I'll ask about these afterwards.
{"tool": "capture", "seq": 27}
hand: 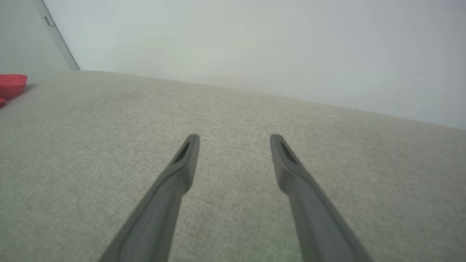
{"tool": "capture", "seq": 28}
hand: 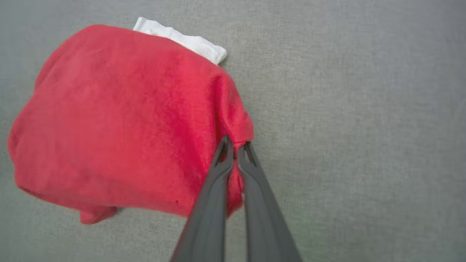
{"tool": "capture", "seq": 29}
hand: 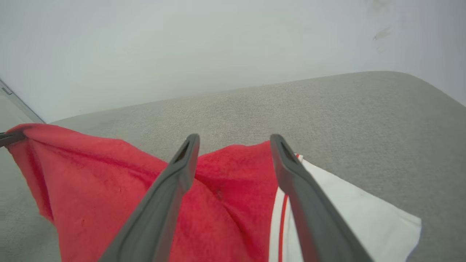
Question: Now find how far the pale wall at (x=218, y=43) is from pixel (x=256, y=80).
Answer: Around 17cm

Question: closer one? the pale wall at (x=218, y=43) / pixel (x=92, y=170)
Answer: Pixel (x=92, y=170)

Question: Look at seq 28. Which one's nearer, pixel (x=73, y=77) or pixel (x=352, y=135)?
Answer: Pixel (x=73, y=77)

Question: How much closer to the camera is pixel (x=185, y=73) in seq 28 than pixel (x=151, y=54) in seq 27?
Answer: 44cm

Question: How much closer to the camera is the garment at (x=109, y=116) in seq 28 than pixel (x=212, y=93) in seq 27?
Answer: 18cm

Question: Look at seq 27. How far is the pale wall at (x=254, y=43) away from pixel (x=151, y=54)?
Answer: Around 34cm

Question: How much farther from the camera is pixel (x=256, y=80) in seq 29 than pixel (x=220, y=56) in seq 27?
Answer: 13cm

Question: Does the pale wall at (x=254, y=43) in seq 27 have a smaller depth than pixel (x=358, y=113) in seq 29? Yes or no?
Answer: No

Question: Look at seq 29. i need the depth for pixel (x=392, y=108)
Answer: Around 28cm

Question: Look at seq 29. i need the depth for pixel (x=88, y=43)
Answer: Around 57cm

